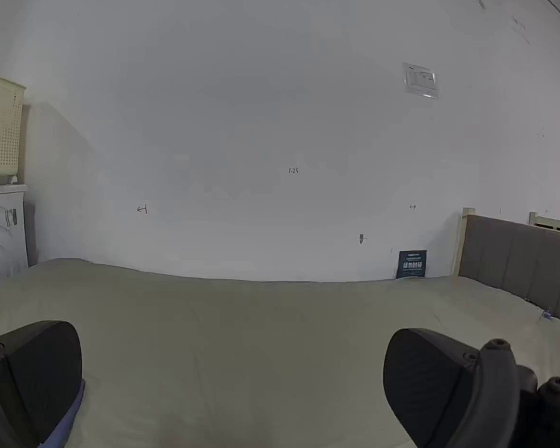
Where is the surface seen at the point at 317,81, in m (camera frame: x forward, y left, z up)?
(1.073, -0.181, 0.613)

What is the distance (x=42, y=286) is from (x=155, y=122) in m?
0.796

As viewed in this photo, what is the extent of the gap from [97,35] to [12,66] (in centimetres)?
59.7

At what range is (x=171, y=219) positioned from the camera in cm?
107.2

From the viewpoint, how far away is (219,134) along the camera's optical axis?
104.6cm

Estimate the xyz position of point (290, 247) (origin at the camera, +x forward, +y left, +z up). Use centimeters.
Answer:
(116.6, -4.6, -10.1)

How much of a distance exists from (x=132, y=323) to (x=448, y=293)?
3.767 ft

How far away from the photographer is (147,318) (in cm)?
67.4

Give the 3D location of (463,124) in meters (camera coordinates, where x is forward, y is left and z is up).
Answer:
(1.220, -1.034, 0.509)

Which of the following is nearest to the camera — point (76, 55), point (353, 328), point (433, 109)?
point (353, 328)

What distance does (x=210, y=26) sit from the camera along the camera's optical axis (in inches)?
37.64

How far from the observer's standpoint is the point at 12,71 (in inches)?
31.14

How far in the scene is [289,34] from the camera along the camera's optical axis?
1017mm

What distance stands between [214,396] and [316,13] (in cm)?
146.6

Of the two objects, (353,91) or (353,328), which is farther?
(353,91)

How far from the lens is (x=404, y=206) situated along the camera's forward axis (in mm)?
1226

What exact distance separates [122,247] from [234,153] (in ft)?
2.125

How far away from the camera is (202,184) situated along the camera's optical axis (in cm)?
106.9

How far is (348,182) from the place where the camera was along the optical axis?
3.817 feet

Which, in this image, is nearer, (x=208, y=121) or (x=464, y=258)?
(x=208, y=121)

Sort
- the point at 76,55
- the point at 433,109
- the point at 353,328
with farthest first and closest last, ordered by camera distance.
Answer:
the point at 433,109, the point at 76,55, the point at 353,328

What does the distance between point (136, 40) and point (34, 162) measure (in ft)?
2.587

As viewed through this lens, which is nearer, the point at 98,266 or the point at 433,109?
the point at 98,266
